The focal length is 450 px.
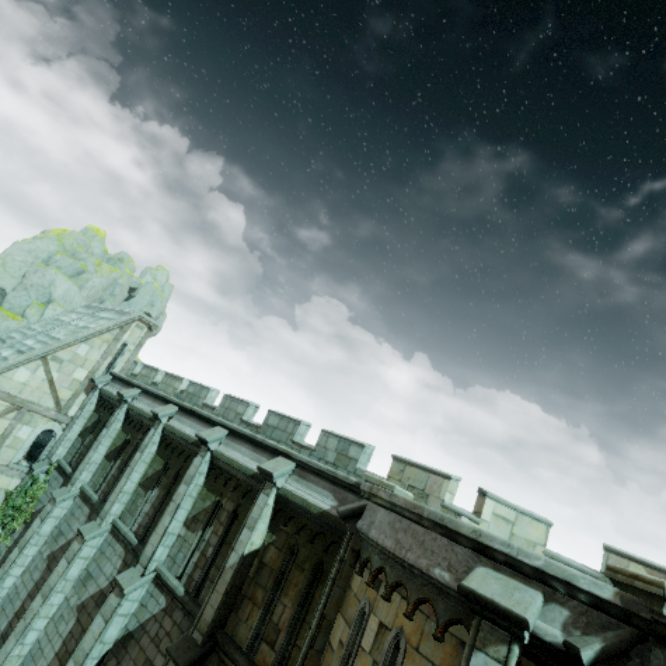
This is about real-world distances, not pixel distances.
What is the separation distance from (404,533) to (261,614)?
6349 millimetres

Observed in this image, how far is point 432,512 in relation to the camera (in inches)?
272

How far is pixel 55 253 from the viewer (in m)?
38.2

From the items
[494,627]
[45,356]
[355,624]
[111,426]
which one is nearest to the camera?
[494,627]

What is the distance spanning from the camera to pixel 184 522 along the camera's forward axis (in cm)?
1513

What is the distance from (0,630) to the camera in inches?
691

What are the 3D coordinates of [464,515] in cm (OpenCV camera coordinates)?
(387, 522, 1337)

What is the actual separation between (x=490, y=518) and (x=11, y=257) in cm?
4034

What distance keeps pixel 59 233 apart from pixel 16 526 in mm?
27578

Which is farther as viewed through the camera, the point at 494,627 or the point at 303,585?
the point at 303,585

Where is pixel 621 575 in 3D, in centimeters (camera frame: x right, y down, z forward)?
(342, 283, 539)

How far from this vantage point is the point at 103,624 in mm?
13958

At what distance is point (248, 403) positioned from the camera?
865 inches

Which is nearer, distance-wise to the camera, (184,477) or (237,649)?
(237,649)

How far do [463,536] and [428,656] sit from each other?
5.27 feet

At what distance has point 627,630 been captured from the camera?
200 inches

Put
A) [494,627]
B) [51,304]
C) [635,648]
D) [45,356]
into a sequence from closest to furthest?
1. [635,648]
2. [494,627]
3. [45,356]
4. [51,304]

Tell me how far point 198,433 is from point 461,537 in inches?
441

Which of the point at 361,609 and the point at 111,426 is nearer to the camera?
the point at 361,609

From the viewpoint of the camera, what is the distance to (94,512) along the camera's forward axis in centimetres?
1853

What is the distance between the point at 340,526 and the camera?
11.2 metres

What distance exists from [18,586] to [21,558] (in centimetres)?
93

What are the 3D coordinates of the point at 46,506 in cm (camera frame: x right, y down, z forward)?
(-1153, 694, 1973)
